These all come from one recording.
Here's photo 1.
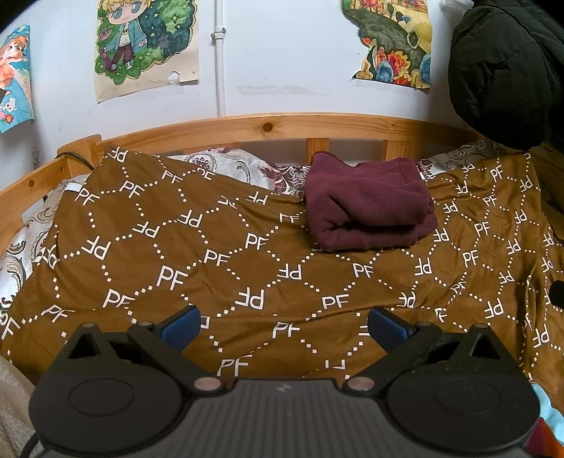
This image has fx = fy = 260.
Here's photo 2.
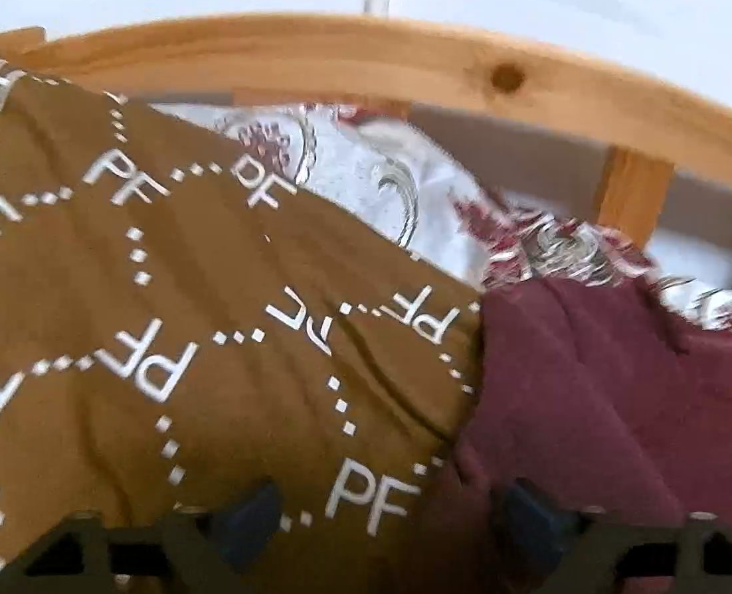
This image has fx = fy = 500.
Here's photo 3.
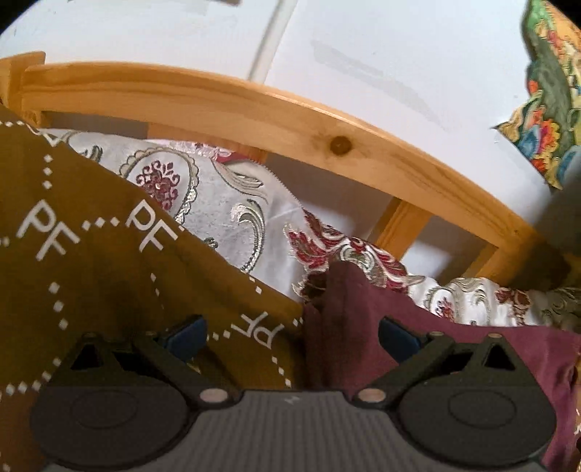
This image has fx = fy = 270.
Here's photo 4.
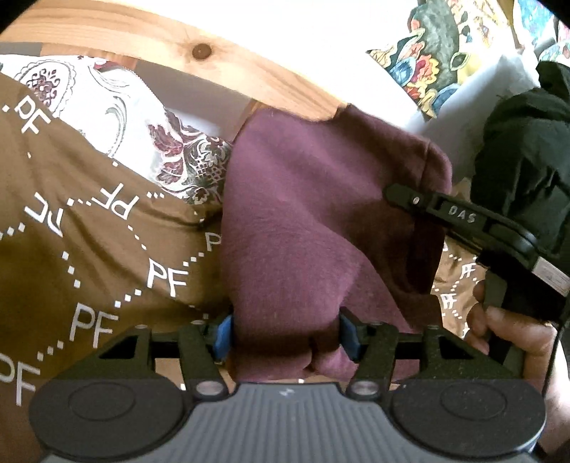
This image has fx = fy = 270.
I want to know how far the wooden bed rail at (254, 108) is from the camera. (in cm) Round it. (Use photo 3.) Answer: About 22 cm from the camera.
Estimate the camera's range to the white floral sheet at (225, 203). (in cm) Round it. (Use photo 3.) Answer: 21 cm.
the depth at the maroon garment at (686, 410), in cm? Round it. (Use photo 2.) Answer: The depth is 20 cm.
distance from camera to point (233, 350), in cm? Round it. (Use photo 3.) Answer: The depth is 17 cm.
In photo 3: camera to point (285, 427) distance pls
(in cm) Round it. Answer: About 5 cm from the camera.
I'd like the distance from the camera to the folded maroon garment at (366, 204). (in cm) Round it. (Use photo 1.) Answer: Estimated at 34 cm.
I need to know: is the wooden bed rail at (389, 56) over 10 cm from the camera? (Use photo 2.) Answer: yes
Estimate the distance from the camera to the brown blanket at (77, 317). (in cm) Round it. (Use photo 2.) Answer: Estimated at 17 cm.
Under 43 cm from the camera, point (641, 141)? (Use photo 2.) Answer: yes
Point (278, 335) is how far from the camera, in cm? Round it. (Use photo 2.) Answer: Point (278, 335) sits about 21 cm away.
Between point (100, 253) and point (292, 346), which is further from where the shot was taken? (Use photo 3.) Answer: Point (292, 346) is the farther one.
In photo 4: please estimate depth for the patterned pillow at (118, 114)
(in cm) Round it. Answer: The camera is 18 cm from the patterned pillow at (118, 114).
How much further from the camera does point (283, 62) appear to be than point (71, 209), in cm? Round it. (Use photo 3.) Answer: by 13 cm
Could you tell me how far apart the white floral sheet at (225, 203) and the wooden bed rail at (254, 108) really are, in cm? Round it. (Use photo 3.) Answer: 9 cm
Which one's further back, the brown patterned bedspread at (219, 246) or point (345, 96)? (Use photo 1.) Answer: Point (345, 96) is deeper.
